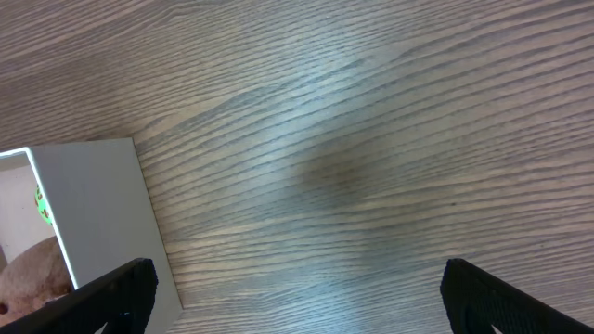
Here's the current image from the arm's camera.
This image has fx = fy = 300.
how far r the fingers from the box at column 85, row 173
A. 20.6 cm
B. 32.0 cm
C. 13.3 cm
D. 8.6 cm
Answer: A
